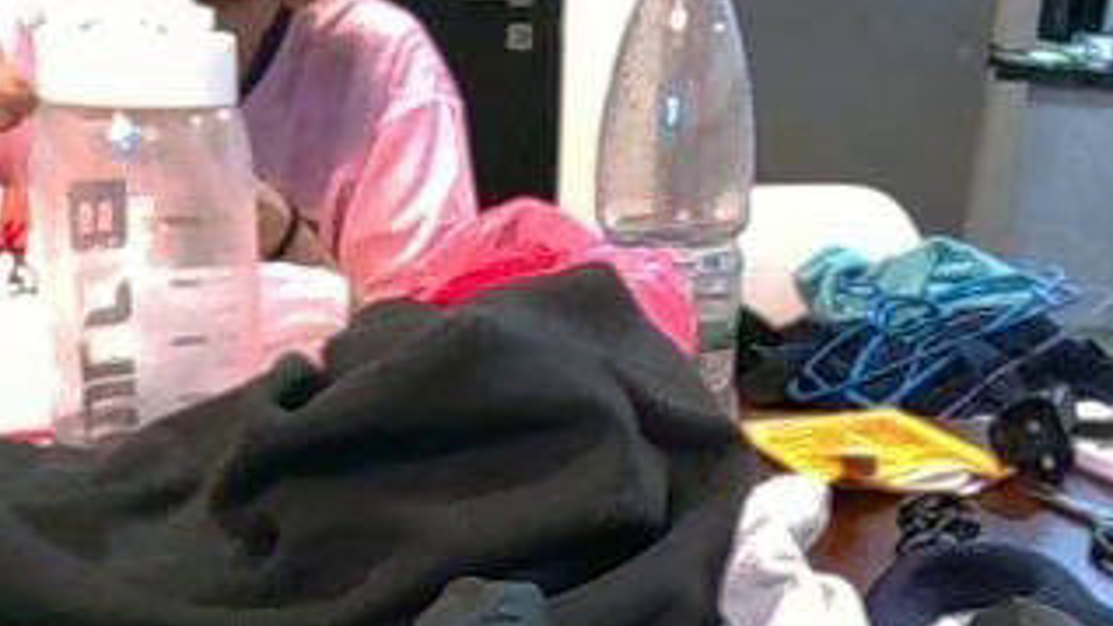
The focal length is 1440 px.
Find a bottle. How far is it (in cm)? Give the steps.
Pixel: (673, 183)
Endpoints: (599, 146), (753, 158)
Apparent size = √((753 − 599)² + (158 − 146)²) = 154 px
Physical size ≈ 7.4 cm
Depth = focal length × physical size / apparent size = 1440 × 7.4 / 154 = 69.2 cm
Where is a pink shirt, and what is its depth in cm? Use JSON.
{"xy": [355, 117], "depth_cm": 100.4}
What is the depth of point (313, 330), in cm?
60.4
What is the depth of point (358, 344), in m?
0.314
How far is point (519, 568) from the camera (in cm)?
27.1
